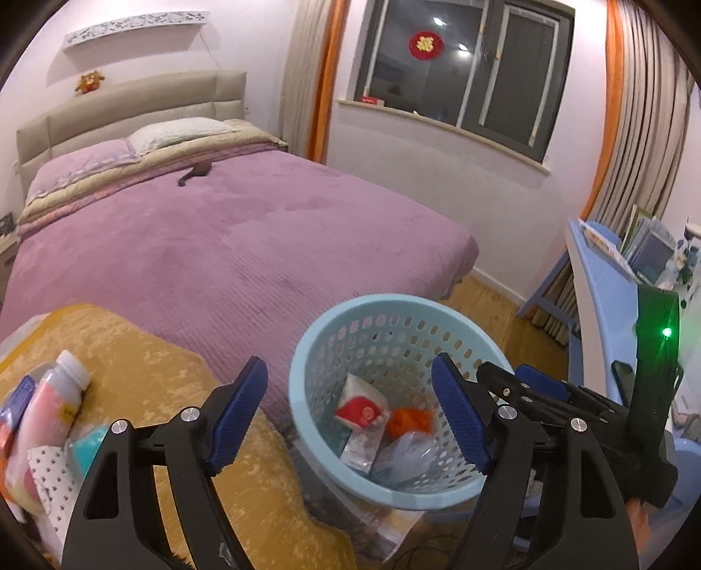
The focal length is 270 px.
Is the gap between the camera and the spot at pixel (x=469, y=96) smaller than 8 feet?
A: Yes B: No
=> A
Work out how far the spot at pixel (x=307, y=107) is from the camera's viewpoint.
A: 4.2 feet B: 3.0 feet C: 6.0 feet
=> C
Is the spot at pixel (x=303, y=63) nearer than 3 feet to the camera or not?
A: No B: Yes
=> A
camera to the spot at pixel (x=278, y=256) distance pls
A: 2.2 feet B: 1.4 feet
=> A
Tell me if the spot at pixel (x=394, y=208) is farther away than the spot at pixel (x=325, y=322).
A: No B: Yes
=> B
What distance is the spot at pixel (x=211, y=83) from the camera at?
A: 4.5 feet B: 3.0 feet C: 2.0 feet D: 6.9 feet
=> A
